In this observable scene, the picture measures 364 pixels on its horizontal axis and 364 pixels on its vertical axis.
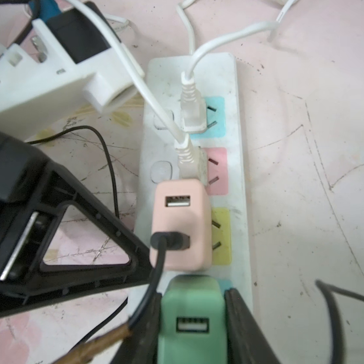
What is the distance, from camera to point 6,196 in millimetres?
91

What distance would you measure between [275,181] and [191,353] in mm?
139

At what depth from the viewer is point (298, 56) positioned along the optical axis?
212 mm

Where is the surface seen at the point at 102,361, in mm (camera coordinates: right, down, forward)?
(-57, 120, 163)

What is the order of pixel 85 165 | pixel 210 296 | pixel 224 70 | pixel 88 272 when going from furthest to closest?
pixel 85 165 → pixel 224 70 → pixel 88 272 → pixel 210 296

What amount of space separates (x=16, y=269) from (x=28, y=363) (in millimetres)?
118

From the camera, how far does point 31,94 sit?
11.1 centimetres

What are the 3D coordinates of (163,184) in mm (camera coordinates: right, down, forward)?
(-10, 1, 115)

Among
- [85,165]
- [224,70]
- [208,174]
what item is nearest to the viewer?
[208,174]

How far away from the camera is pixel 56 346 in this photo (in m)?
0.17

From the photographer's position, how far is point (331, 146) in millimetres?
184

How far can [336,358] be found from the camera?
0.471ft

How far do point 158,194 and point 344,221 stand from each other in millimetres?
149

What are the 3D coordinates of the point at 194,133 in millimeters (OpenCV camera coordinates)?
(10, -35, 169)

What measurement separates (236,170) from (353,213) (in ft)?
0.33

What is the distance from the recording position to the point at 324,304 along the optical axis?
0.15 meters

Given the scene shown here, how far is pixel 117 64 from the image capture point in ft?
0.41

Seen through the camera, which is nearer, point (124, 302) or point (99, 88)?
point (99, 88)

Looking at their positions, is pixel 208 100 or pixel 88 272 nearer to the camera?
pixel 88 272

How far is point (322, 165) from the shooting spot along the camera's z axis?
0.18 m

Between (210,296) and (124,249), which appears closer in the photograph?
(210,296)

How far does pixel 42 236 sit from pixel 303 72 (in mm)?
243
